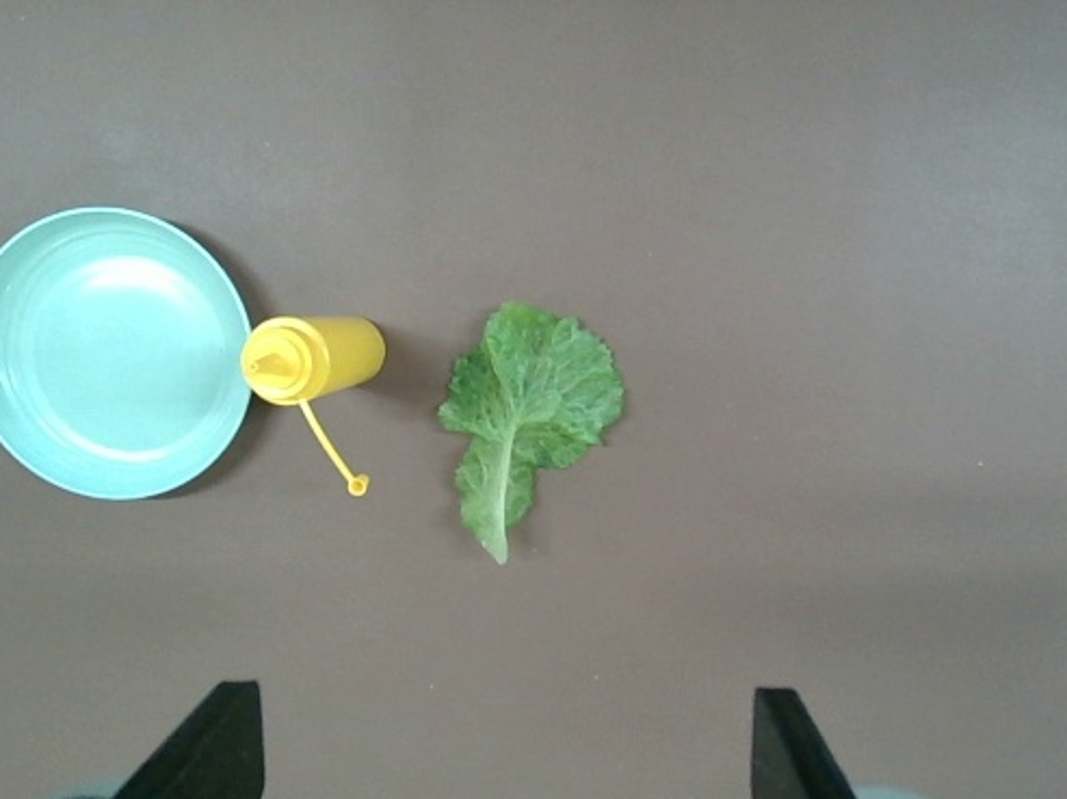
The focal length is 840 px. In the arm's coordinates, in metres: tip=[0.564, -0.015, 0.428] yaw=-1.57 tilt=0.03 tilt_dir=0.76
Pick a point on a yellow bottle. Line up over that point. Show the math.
Yellow bottle: at (312, 358)
Spot straight below the gripper: (562, 432)
Gap right in the picture ≈ -0.129 m
Gap up in the picture ≈ 0.058 m
Picture right, in the arm's axes = (cos(yaw), sin(yaw)) = (cos(-1.57), sin(-1.57)) = (0.001, -1.000)
Picture up, in the arm's axes = (-sin(yaw), cos(yaw)) = (1.000, 0.001)
Move = gap right * picture right + gap up * picture up = -0.129 * (0.001, -1.000) + 0.058 * (1.000, 0.001) = (0.058, 0.129) m
Goal = tip + move = (0.564, -0.015) + (0.058, 0.129) = (0.622, 0.114) m
Length of the move = sqrt(0.058^2 + 0.129^2) = 0.141 m
Lined up already (within 0.02 m)? 0.141 >= 0.02, so no
